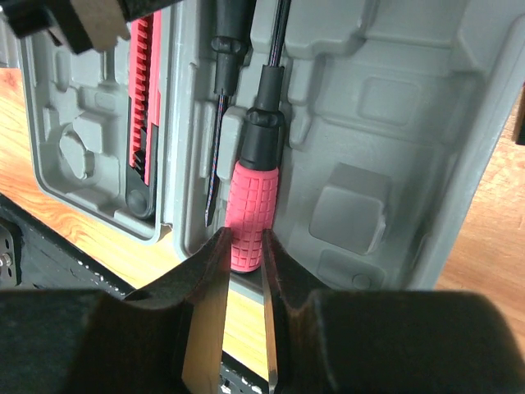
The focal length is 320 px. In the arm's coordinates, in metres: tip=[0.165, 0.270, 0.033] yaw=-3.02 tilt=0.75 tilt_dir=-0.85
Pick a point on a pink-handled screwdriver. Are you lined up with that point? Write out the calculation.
Pink-handled screwdriver: at (248, 213)
Where the gripper would land if it went straight down: (246, 236)
Error right in the image ≈ 0.006 m
Error up in the image ≈ 0.013 m
Image right, in the arm's axes = (cos(yaw), sin(yaw)) = (cos(-3.02), sin(-3.02)) = (-0.993, -0.121)
Image up, in the arm's axes = (-sin(yaw), cos(yaw)) = (0.121, -0.993)
Move = error right * image right + error up * image up = 0.006 * (-0.993, -0.121) + 0.013 * (0.121, -0.993) = (-0.004, -0.014) m
Target = tip + move = (0.165, 0.270) + (-0.004, -0.014) = (0.161, 0.256) m
Length of the move = sqrt((-0.004)^2 + (-0.014)^2) = 0.015 m
Lined up (within 0.02 m)? 0.015 < 0.02, so yes
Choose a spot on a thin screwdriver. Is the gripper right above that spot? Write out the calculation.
Thin screwdriver: at (215, 156)
Where the gripper would land if it went straight down: (246, 236)
Error right in the image ≈ -0.015 m
Error up in the image ≈ 0.037 m
Image right, in the arm's axes = (cos(yaw), sin(yaw)) = (cos(-3.02), sin(-3.02)) = (-0.993, -0.121)
Image up, in the arm's axes = (-sin(yaw), cos(yaw)) = (0.121, -0.993)
Move = error right * image right + error up * image up = -0.015 * (-0.993, -0.121) + 0.037 * (0.121, -0.993) = (0.019, -0.035) m
Target = tip + move = (0.165, 0.270) + (0.019, -0.035) = (0.184, 0.235) m
Length of the move = sqrt(0.019^2 + (-0.035)^2) = 0.040 m
Lined up (within 0.02 m)? 0.040 >= 0.02, so no
